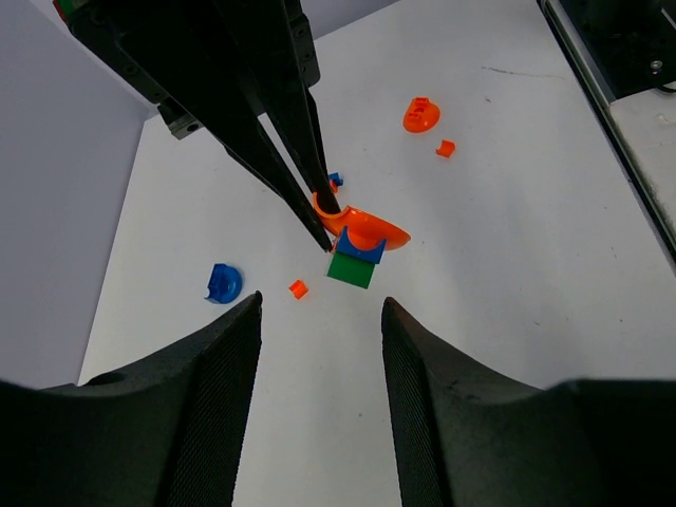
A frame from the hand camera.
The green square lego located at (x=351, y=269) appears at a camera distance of 7 in.
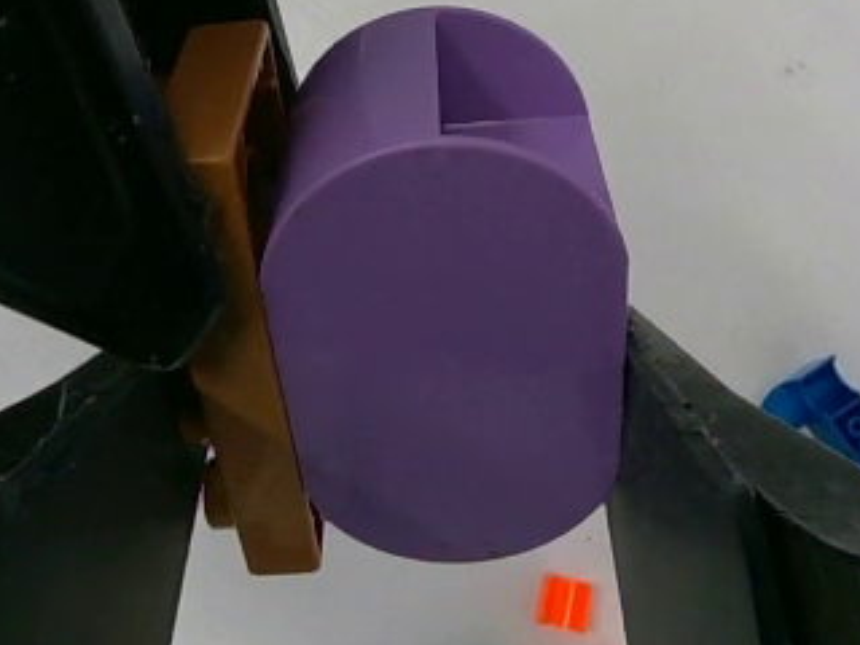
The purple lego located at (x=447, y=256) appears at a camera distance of 4 in.
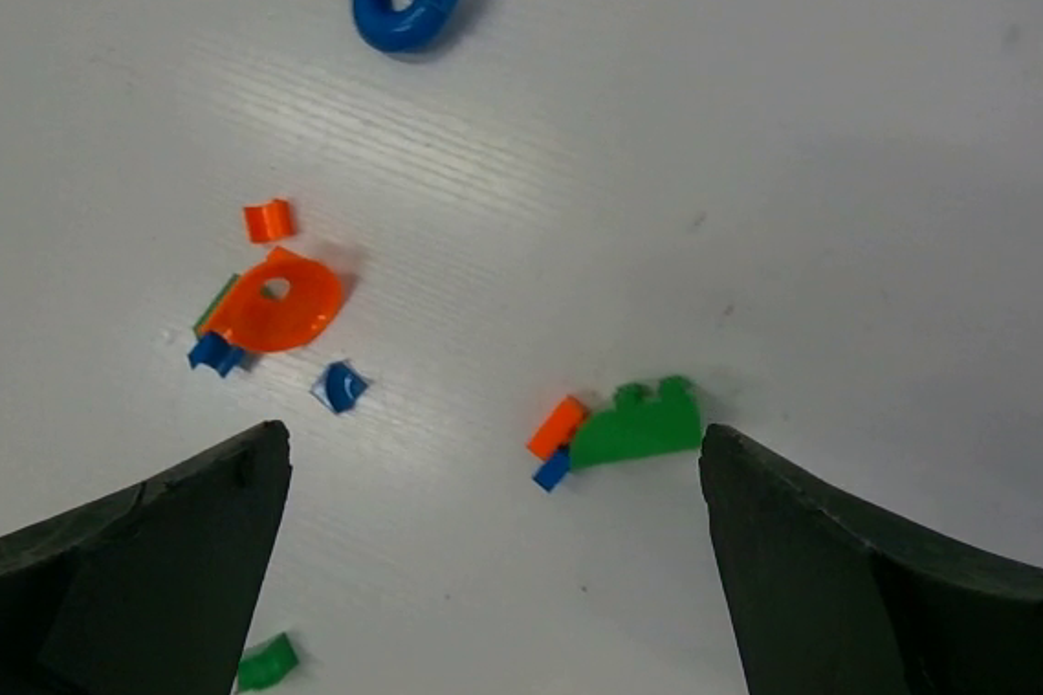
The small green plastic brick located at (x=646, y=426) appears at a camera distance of 10 in.
